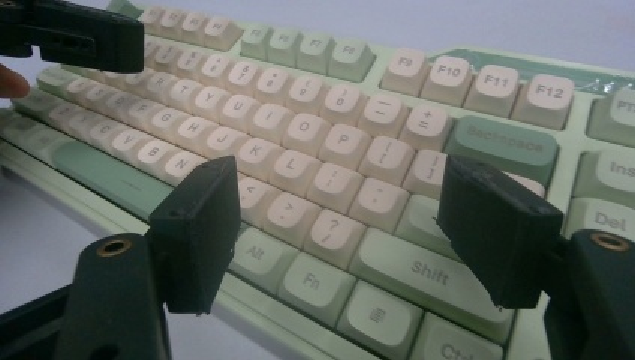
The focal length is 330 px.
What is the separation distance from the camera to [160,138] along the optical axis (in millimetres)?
163

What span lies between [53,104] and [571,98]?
255 millimetres

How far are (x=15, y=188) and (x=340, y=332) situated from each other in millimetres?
210

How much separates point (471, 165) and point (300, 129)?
76 millimetres

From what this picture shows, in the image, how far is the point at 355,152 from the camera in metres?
0.131

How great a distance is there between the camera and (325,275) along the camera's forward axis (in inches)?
4.25

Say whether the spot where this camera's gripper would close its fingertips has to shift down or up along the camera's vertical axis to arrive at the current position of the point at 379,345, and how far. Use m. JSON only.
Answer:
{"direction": "down", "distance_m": 0.042}

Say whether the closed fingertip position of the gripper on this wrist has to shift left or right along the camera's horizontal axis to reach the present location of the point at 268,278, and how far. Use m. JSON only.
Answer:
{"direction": "left", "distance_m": 0.025}

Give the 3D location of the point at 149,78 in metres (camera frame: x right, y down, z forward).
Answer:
(-0.095, -0.057, 0.183)

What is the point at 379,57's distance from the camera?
162 millimetres

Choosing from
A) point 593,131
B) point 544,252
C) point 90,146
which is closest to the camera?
point 544,252

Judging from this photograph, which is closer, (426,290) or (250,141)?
(426,290)

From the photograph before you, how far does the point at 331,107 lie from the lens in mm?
143

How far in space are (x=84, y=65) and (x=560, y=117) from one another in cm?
20.2

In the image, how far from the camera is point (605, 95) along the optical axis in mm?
124

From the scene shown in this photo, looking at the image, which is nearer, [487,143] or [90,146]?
[487,143]

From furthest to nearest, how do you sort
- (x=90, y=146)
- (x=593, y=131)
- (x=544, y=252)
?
(x=90, y=146), (x=593, y=131), (x=544, y=252)

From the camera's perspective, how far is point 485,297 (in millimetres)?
95

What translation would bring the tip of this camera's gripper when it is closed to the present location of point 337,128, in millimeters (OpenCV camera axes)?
(0, -28, 26)

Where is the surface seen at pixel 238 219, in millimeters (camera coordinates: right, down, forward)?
(-22, 11, 92)

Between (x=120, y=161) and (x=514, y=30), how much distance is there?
0.242 m

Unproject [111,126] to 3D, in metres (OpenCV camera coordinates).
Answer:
(-0.106, -0.027, 0.167)

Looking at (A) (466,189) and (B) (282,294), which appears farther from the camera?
(B) (282,294)

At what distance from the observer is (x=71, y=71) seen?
20.9 centimetres

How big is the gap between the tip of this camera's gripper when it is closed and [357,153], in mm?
26

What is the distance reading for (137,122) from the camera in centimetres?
16.8
